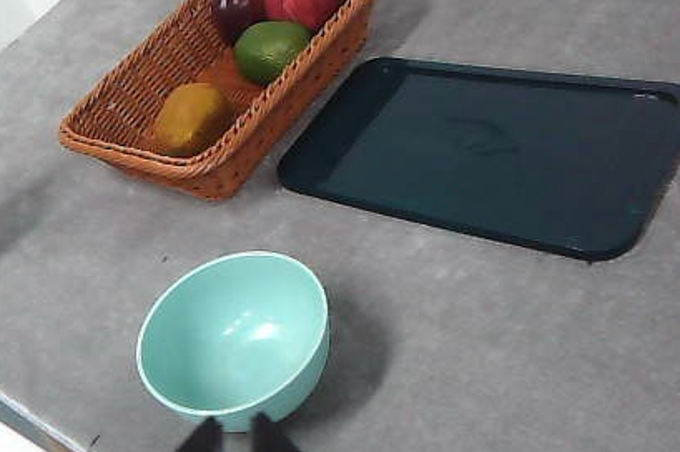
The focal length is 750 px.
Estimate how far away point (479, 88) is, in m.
0.591
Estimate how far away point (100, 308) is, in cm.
57.8
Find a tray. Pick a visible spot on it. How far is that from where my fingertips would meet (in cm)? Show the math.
Where the fingertips would meet: at (238, 440), depth ~ 12.3 cm
Tray: at (489, 152), depth ~ 54.0 cm
Forward = object depth - fingertip depth = 54.0 - 12.3 = 41.7 cm
Right of the fingertips ~ 18.3 cm
Down from the fingertips ~ -10.8 cm
Straight-line distance = sqrt(forward**2 + right**2 + down**2) = sqrt(41.7**2 + 18.3**2 + (-10.8)**2) = 46.8 cm
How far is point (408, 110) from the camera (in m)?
0.603
